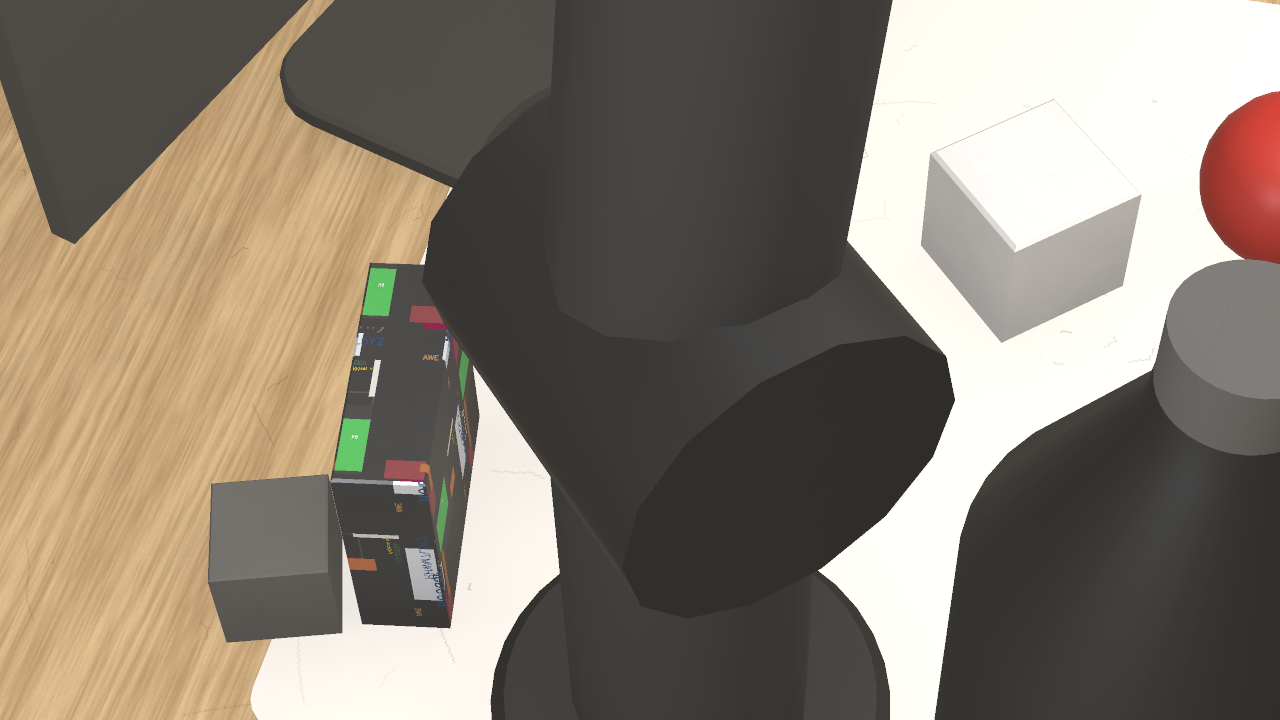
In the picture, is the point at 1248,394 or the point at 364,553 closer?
the point at 1248,394

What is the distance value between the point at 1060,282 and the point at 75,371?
12.87 inches

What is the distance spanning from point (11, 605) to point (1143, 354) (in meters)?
0.372

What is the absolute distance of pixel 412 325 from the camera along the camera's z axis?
2.326ft

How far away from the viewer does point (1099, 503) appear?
43.2 cm

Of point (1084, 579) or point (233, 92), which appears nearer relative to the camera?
point (1084, 579)

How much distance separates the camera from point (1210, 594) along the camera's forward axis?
1.390 ft

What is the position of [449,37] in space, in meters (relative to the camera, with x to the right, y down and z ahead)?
(-0.069, -0.117, 0.877)

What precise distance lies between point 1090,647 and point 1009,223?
1.124 ft

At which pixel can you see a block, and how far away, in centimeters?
(1028, 219), 76.5 centimeters

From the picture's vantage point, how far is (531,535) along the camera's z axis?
0.755 meters

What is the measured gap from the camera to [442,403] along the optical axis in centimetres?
69.9

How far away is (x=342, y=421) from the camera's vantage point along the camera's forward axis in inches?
27.10

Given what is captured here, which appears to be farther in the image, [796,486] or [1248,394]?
[796,486]

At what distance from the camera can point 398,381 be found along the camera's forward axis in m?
0.696

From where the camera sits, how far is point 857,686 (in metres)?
0.679

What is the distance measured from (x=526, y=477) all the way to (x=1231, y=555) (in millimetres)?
376

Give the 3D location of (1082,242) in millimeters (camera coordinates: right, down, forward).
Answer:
(142, -38, 775)
